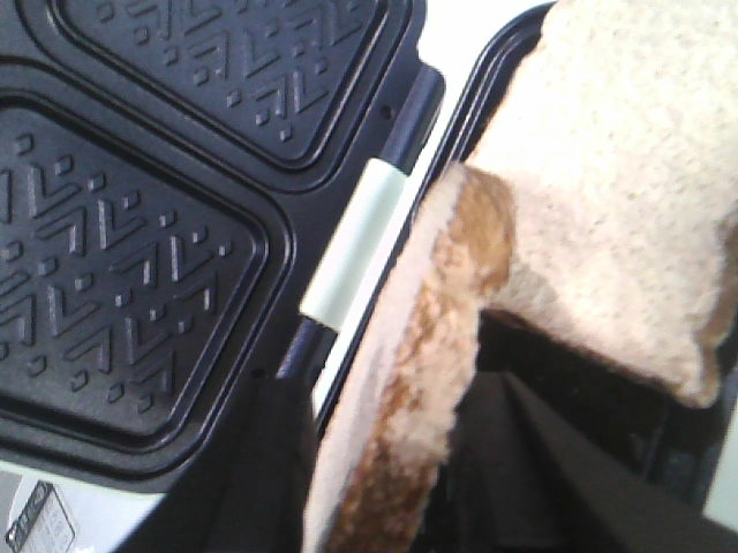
Looking at this photo, what's the depth of the spot at x=494, y=138?
A. 9.2 cm B. 20.1 cm
B.
The spot at x=303, y=478 and the spot at x=669, y=517: which of them is farther from the lens?
A. the spot at x=303, y=478 B. the spot at x=669, y=517
A.
What is the distance between the spot at x=494, y=138 and the spot at x=303, y=478, measured point to point?
A. 14.4 cm B. 86.3 cm C. 47.5 cm D. 26.1 cm
A.
The spot at x=560, y=183 vs the spot at x=283, y=383: is the first one nearer the camera?
A. Yes B. No
B.
